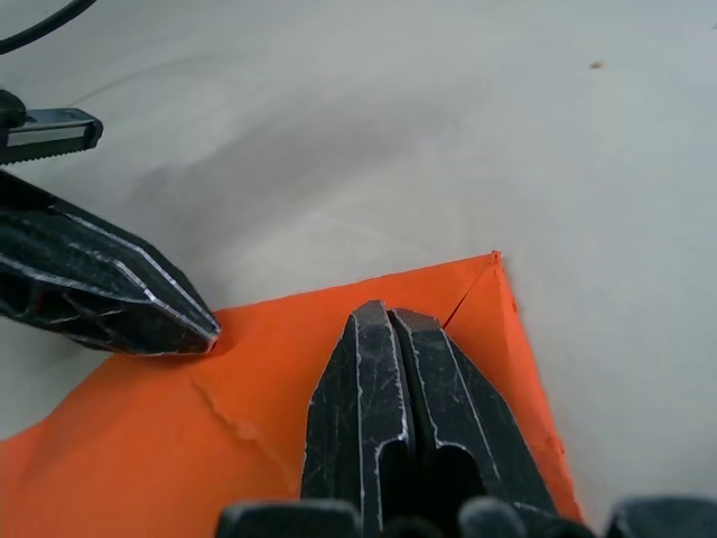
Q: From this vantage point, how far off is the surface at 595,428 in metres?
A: 0.082 meters
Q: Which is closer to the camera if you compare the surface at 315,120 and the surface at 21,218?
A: the surface at 21,218
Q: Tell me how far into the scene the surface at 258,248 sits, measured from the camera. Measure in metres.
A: 0.136 meters
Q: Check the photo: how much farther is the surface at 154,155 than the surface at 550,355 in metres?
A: 0.085 meters
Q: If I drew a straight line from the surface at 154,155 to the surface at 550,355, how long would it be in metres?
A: 0.163 meters
